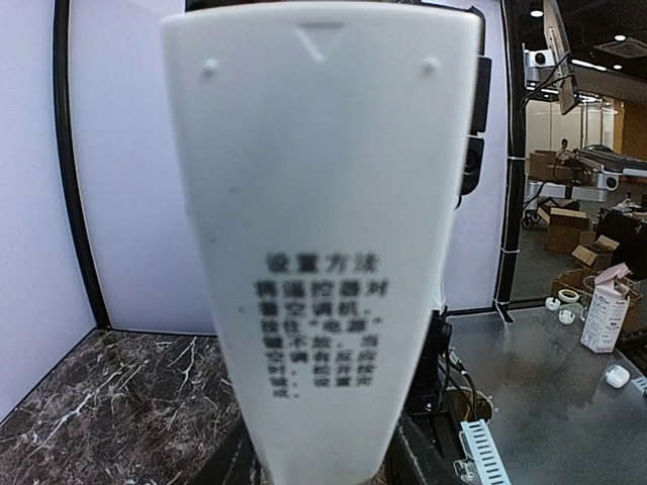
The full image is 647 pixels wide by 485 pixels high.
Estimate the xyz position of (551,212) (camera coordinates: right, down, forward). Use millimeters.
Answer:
(2344, -309, 2887)

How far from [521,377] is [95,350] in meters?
0.880

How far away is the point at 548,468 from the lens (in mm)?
328

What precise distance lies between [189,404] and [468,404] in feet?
1.500

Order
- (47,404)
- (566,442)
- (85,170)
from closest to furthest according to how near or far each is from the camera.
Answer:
1. (566,442)
2. (47,404)
3. (85,170)

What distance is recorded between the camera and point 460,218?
69.5 cm

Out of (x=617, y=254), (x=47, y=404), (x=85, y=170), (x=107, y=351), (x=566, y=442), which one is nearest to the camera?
(x=566, y=442)

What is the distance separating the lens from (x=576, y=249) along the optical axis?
101.68 inches

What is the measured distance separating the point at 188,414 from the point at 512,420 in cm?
51.3

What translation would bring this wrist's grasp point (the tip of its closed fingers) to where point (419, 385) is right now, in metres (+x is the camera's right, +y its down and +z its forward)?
(0.168, 0.177, 0.427)

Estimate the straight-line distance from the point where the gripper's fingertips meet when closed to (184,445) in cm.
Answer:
46.1

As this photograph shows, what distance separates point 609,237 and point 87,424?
3.966 metres

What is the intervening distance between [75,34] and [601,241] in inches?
155.45

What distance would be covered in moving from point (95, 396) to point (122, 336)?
0.708ft

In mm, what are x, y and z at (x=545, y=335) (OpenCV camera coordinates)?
(494, 197, 615)

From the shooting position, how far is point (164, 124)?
2.189ft

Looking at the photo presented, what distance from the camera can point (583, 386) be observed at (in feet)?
1.484

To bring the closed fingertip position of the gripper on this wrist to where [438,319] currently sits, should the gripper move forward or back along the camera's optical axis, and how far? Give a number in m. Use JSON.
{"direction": "forward", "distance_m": 0.379}

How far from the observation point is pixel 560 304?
698 millimetres

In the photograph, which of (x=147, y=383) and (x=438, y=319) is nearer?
(x=438, y=319)

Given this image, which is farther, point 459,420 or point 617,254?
point 617,254

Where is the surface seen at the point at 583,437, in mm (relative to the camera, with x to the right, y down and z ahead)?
(405, 291, 355)

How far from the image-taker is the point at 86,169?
70.4 cm

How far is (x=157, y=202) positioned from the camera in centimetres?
72.2

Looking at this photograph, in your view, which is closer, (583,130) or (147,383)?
(147,383)

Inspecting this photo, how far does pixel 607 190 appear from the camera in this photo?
56.4 cm

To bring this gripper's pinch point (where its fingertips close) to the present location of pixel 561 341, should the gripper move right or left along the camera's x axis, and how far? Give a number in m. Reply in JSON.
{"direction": "right", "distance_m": 0.517}
